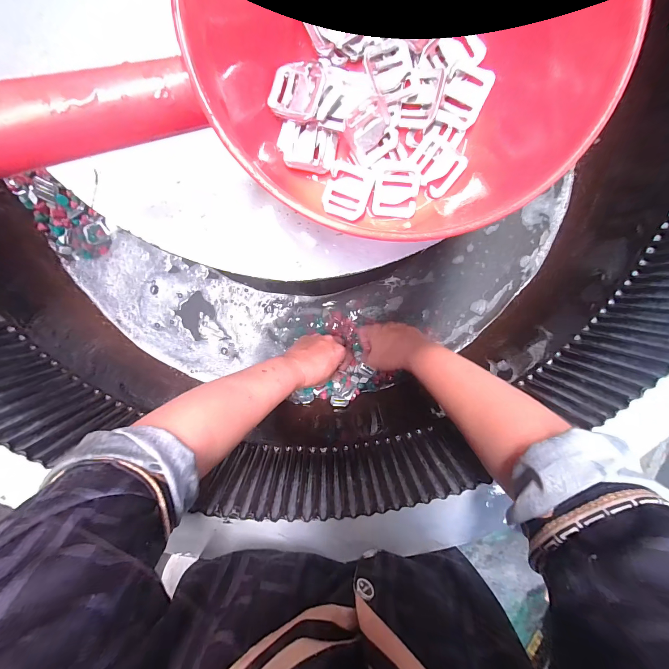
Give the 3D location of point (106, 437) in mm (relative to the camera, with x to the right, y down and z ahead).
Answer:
(-156, 71, 208)

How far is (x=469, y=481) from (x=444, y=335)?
0.252 meters

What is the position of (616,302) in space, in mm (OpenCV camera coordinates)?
(330, -38, 354)

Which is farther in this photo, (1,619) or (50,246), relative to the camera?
(50,246)

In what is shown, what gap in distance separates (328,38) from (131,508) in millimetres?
312

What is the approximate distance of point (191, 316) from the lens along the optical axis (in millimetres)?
473

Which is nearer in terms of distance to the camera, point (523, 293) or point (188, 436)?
point (188, 436)

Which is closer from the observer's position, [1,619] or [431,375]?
[1,619]

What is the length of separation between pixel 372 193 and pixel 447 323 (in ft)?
1.074

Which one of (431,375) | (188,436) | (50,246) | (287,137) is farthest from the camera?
(50,246)

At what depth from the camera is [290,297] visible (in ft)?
1.552

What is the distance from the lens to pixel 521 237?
467 millimetres

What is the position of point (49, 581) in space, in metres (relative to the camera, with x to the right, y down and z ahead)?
(-0.126, 0.110, 0.135)

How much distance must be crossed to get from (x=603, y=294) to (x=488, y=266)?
147 mm

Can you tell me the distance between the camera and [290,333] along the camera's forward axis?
1.591 feet

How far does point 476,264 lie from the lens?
0.478 metres

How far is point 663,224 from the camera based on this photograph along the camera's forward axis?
0.347 m

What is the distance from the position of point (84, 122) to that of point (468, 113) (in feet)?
0.699

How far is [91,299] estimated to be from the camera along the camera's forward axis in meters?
0.461

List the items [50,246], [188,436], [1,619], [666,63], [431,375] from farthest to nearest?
[50,246], [666,63], [431,375], [188,436], [1,619]

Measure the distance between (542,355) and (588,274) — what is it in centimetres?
13.4

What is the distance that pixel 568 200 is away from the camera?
465 millimetres

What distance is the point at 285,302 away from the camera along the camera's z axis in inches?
18.67
